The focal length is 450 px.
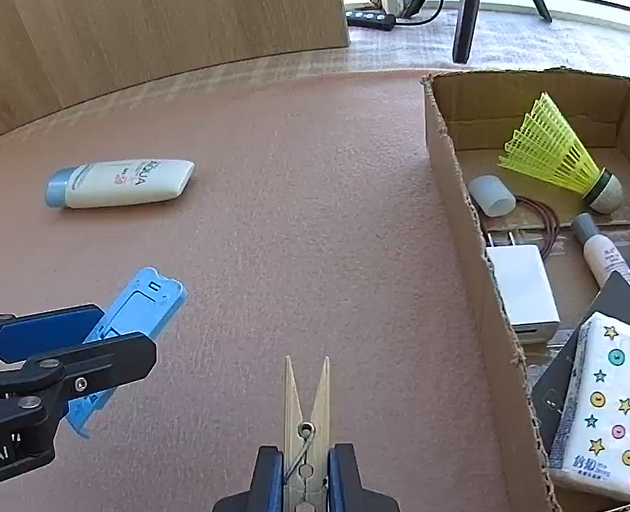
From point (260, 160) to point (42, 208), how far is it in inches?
8.85

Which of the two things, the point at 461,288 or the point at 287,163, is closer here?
the point at 461,288

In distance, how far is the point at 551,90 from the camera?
0.859ft

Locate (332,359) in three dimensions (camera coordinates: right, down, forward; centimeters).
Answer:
(0.9, 5.3, 22.7)

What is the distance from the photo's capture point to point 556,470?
0.488 feet

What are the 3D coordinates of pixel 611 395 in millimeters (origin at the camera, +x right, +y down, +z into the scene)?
(123, 51, 149)

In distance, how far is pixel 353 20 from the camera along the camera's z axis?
47.1 centimetres

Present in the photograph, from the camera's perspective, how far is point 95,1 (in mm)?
413

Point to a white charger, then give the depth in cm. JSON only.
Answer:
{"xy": [519, 283], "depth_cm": 20.3}

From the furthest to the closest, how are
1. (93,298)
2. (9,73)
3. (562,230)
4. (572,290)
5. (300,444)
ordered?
(9,73)
(93,298)
(562,230)
(572,290)
(300,444)

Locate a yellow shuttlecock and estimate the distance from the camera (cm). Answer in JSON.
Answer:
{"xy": [556, 152], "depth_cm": 23.3}

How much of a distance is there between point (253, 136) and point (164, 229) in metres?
0.109

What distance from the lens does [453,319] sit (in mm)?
228

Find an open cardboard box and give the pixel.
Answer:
(490,305)

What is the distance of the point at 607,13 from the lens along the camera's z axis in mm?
431

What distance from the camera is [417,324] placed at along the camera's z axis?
0.230 metres

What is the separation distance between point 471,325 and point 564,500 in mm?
101

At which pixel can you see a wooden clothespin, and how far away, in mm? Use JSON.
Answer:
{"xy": [305, 436], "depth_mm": 110}

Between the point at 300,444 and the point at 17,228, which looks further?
the point at 17,228

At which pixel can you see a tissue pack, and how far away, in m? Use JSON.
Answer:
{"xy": [621, 414], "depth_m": 0.144}

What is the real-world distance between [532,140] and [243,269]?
19.1 cm

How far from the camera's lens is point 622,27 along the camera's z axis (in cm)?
42.6
